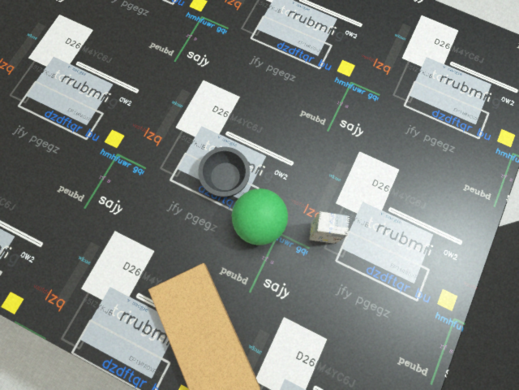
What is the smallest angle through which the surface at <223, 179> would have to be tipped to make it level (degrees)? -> 0 degrees
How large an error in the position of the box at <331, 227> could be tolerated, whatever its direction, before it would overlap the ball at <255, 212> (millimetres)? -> 27 mm
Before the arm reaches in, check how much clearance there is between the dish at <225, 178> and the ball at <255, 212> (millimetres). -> 8 mm
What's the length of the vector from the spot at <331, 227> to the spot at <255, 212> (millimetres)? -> 72 mm
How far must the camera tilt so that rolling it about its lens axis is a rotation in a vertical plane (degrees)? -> 76 degrees
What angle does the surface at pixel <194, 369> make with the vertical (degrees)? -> 90 degrees
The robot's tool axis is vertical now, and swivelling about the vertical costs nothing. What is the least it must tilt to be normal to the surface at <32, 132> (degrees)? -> 0 degrees
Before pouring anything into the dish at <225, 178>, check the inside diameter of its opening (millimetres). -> 45 mm
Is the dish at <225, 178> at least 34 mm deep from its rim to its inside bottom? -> nope
